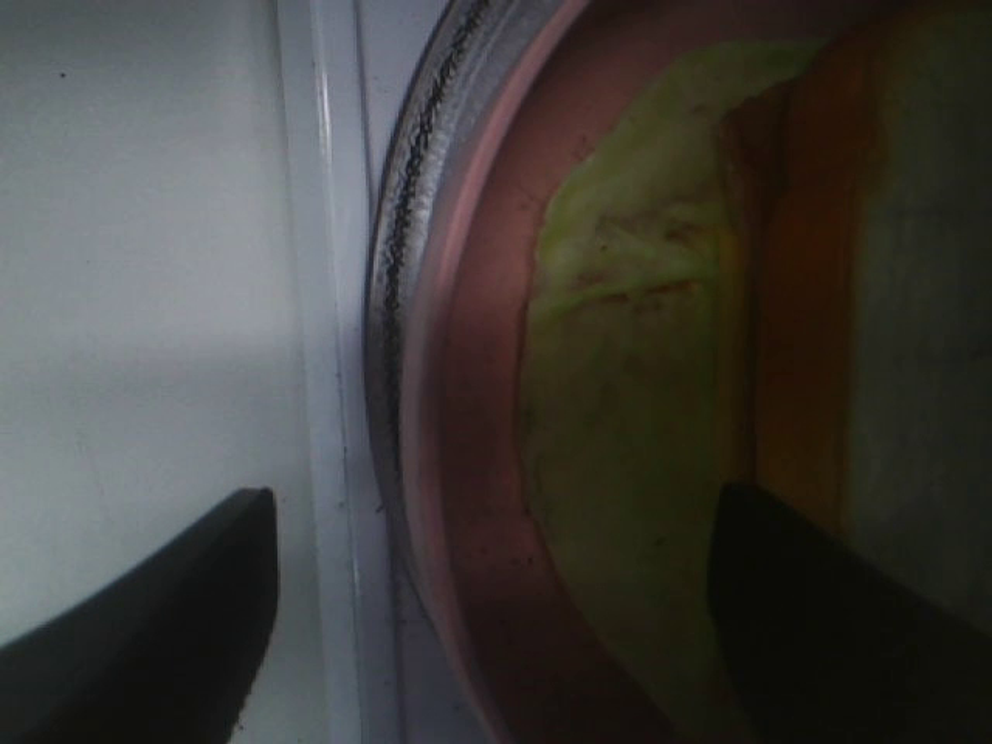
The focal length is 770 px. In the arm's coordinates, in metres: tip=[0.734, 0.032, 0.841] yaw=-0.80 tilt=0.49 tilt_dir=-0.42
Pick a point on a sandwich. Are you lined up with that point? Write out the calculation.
Sandwich: at (651, 403)
Spot straight below the gripper: (408, 470)
Offset right in the image ≈ 0.046 m
Offset up in the image ≈ 0.012 m
Image right, in the arm's axes = (cos(yaw), sin(yaw)) = (cos(-0.80), sin(-0.80)) = (0.697, -0.717)
Image up, in the arm's axes = (-sin(yaw), cos(yaw)) = (0.717, 0.697)
Move = offset right * image right + offset up * image up = 0.046 * (0.697, -0.717) + 0.012 * (0.717, 0.697) = (0.041, -0.025) m
Target = tip + move = (0.734, 0.032) + (0.041, -0.025) = (0.775, 0.007) m
Distance to move = sqrt(0.041^2 + (-0.025)^2) = 0.048 m
Lined up (within 0.02 m)? 0.048 >= 0.02, so no
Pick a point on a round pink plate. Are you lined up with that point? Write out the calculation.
Round pink plate: at (467, 467)
Spot straight below the gripper: (408, 470)
Offset right in the image ≈ 0.010 m
Offset up in the image ≈ 0.002 m
Image right, in the arm's axes = (cos(yaw), sin(yaw)) = (cos(-0.80), sin(-0.80)) = (0.697, -0.717)
Image up, in the arm's axes = (-sin(yaw), cos(yaw)) = (0.717, 0.697)
Move = offset right * image right + offset up * image up = 0.010 * (0.697, -0.717) + 0.002 * (0.717, 0.697) = (0.008, -0.006) m
Target = tip + move = (0.734, 0.032) + (0.008, -0.006) = (0.742, 0.026) m
Distance to move = sqrt(0.008^2 + (-0.006)^2) = 0.010 m
Lined up (within 0.02 m)? 0.010 < 0.02, so yes
